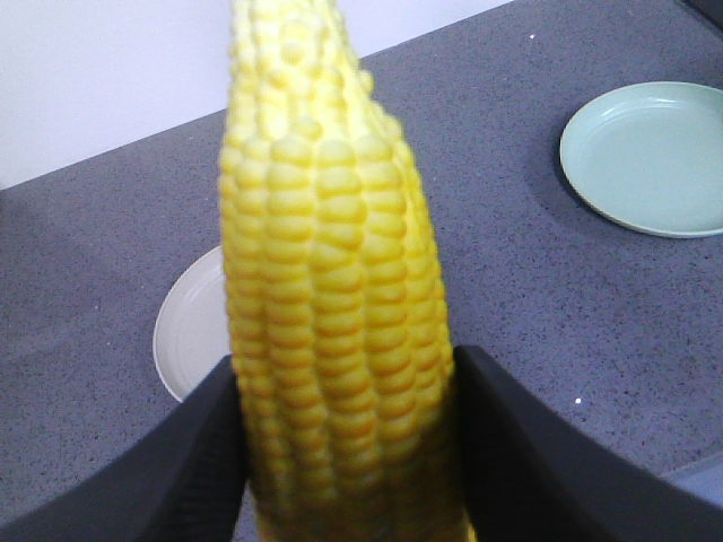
(1) How far away from the viewer does the spot at 463,199 sit in inches? Just the number.
Solution: 22.7
(2) Of the spot at 574,200 and the spot at 63,81, which one is farther from the camera?
Solution: spot at 63,81
(3) What's the camera's distance to the spot at 159,215 in inches? Just the number.
Solution: 25.9
(4) Is the spot at 292,207 or the spot at 508,130 the nearer one?
Solution: spot at 292,207
(5) Could you estimate how far the spot at 245,148 is from the camera in inches? Just the number.
Solution: 3.6
(6) Distance, the spot at 63,81 to the spot at 292,207 in inches? Just the number.
Solution: 27.1
(7) What distance is there between the spot at 159,215 and the spot at 245,148 in inches? Just the number.
Solution: 23.8
